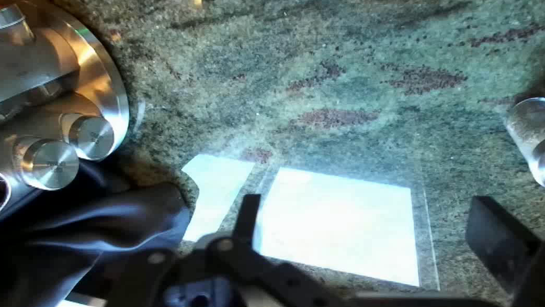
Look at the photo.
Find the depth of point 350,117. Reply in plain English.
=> Estimated at 39.5 cm.
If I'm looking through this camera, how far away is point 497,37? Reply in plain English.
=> 32.4 cm.
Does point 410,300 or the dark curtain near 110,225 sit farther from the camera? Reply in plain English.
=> My answer is the dark curtain near 110,225.
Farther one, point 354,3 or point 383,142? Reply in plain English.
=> Point 383,142 is the farther one.
